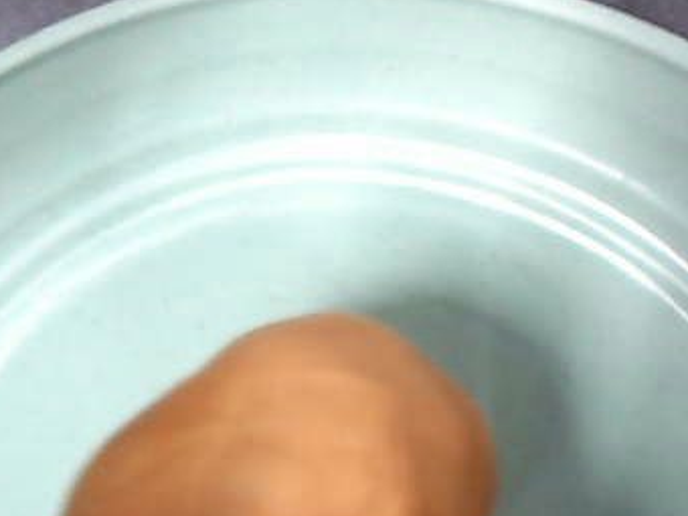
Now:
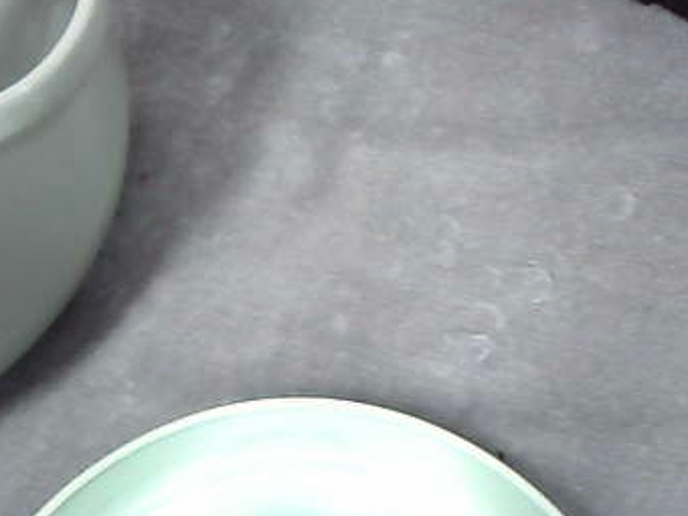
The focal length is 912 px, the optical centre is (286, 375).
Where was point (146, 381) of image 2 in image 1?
out of view
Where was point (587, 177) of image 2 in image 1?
out of view
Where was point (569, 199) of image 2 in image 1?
out of view
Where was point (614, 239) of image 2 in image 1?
out of view
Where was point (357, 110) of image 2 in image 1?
out of view
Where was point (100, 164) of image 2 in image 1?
out of view
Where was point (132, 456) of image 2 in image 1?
out of view
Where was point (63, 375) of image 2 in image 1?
out of view
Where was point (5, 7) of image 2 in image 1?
out of view
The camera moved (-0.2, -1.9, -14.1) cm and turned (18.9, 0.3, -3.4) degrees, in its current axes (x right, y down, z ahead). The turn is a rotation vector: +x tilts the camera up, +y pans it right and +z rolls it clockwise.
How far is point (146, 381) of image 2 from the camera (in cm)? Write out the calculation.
In image 1: out of view, so can't triangulate
Estimated depth ≈ 32.4 cm
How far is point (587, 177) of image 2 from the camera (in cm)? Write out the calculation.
In image 1: out of view, so can't triangulate
Estimated depth ≈ 32.8 cm
